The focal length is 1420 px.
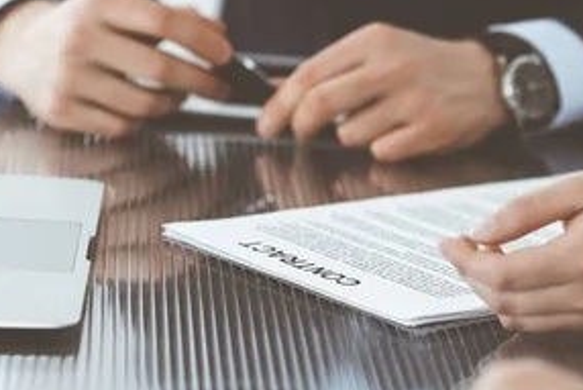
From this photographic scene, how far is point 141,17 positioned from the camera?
4.10 feet

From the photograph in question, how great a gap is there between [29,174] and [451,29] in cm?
67

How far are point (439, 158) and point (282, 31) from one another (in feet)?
1.85

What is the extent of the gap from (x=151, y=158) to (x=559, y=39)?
0.43 metres

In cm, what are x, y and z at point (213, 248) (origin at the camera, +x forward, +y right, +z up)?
(96, -5, -4)

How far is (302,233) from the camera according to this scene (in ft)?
3.29

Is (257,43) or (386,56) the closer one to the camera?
(386,56)

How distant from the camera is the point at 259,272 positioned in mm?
938

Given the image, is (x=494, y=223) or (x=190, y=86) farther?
(x=190, y=86)

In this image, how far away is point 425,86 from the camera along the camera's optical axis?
4.12 ft

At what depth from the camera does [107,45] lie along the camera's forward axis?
4.11 feet

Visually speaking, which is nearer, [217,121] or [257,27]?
[217,121]

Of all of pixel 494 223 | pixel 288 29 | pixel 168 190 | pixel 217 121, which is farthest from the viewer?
pixel 288 29

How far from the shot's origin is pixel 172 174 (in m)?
1.16

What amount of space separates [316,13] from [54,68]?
54cm

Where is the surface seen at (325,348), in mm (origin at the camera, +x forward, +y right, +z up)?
(836, 20, -90)

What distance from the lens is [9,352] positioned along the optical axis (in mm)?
809

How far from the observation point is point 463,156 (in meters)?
1.26

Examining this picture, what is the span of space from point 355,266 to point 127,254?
0.52 ft

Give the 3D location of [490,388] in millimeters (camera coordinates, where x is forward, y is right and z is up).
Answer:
(669, 94, -92)

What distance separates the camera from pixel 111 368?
80 cm

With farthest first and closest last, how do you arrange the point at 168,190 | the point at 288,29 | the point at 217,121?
1. the point at 288,29
2. the point at 217,121
3. the point at 168,190

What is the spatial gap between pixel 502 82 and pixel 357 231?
1.19 ft
